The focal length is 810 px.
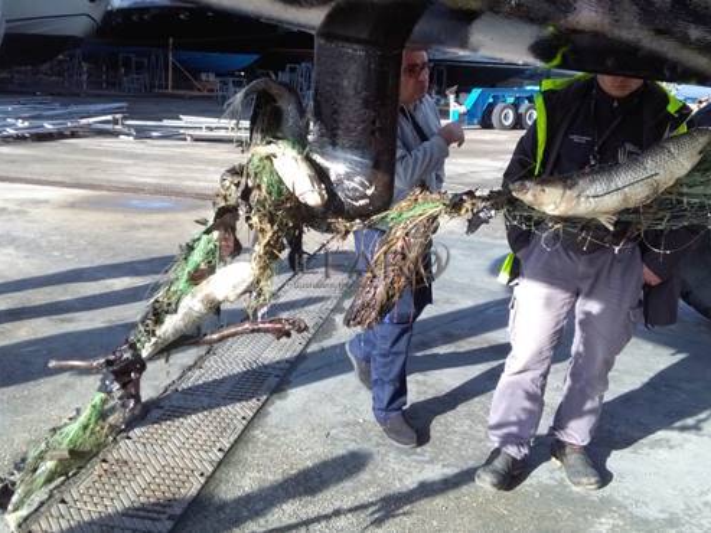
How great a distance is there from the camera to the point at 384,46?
1506 mm

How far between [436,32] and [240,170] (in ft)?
1.52

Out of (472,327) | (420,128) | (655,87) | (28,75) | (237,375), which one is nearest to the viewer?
(655,87)

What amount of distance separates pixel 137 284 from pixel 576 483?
3.46 meters

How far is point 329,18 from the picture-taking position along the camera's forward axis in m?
1.49

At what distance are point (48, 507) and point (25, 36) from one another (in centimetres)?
291

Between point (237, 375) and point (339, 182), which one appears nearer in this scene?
point (339, 182)

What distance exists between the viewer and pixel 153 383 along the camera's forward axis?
4.19 m

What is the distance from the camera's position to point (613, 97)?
2.80 metres

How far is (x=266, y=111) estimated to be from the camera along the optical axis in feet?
5.33

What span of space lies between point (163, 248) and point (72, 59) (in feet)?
86.2

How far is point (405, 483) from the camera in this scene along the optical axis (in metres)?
3.30

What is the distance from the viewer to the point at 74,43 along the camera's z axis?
6410mm

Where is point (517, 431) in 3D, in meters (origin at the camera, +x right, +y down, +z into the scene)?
(0.65, 0.66, 3.25)

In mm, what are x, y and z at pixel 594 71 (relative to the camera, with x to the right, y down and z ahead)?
(436, -356, 1471)

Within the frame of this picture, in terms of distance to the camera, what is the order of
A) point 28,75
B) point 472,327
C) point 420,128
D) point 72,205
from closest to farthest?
1. point 420,128
2. point 472,327
3. point 72,205
4. point 28,75

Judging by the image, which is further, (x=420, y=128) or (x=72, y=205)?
(x=72, y=205)

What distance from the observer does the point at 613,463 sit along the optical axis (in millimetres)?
3525

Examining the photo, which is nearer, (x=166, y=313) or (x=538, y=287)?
(x=166, y=313)

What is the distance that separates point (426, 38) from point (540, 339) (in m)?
1.83

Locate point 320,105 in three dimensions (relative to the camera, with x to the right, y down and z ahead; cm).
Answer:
(-7, -31, 157)

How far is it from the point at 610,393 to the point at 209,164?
28.6 ft

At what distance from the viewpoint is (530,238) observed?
303cm
